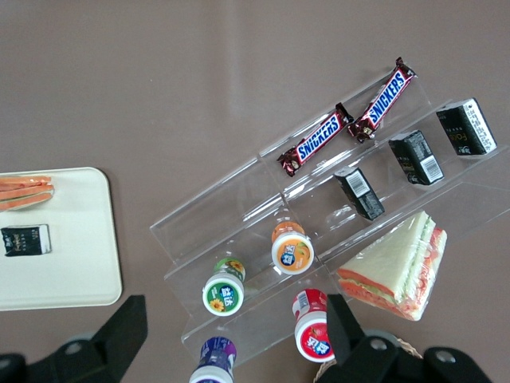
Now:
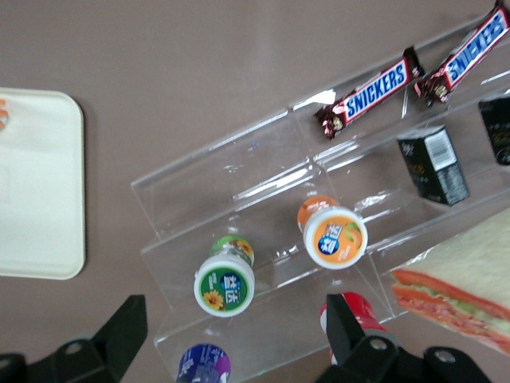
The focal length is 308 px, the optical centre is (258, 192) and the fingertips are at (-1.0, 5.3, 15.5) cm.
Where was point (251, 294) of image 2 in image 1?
[241, 298]
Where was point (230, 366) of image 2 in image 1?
[236, 350]
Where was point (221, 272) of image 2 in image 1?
[219, 285]
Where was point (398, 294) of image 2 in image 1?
[342, 285]
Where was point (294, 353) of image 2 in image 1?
[280, 336]
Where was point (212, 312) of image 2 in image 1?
[217, 313]
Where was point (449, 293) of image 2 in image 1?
[364, 281]
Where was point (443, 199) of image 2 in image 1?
[366, 215]
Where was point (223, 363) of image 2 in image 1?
[230, 348]
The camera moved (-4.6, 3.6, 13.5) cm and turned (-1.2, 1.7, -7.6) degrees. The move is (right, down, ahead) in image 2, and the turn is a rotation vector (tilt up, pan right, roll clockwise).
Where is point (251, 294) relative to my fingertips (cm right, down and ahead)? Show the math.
In image 1: (241, 298)
Lens distortion: small
With the camera's turn undone = (241, 298) rotated by (1.2, -1.7, 7.6) degrees = (219, 287)
Disparity in x = 219 - 251 = -32 px
Pixels from centre = 219 - 258 = -39 px
Depth = (focal length * move right - pixels from centre * move ahead) / disparity = (308 * (-4.6) - (-39) * 13.5) / (-32) = (-1416.8 - (-526.5)) / (-32) = -890.3 / (-32) = 27.8 cm
Right of the camera = (x - centre x) * depth / focal length = (251 - 258) * 27.8 / 308 = -0.6 cm
Down from the camera = (y - centre y) * depth / focal length = (294 - 192) * 27.8 / 308 = 9.2 cm
From the fingertips = (right, down, depth) - fingertips = (-0.6, 9.2, 27.8) - (-1.0, 5.3, 15.5) = (0.4, 3.9, 12.3) cm
Would the fingertips close on that exact spot? no
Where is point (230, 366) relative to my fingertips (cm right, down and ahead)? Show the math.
In image 1: (236, 350)
Lens distortion: small
With the camera's turn undone = (236, 350) rotated by (1.2, -1.7, 7.6) degrees = (207, 338)
Disparity in y = 338 - 366 = -28 px
Pixels from centre = 338 - 192 = 146 px
Depth = (focal length * move down - pixels from centre * move ahead) / disparity = (308 * 3.6 - 146 * 13.5) / (-28) = (1108.8 - 1971) / (-28) = -862.2 / (-28) = 30.8 cm
Right of the camera: about -2.8 cm
Down from the camera: about 17.7 cm
From the fingertips = (right, down, depth) - fingertips = (-2.8, 17.7, 30.8) - (-1.0, 5.3, 15.5) = (-1.8, 12.4, 15.3) cm
Would the fingertips close on that exact spot? no
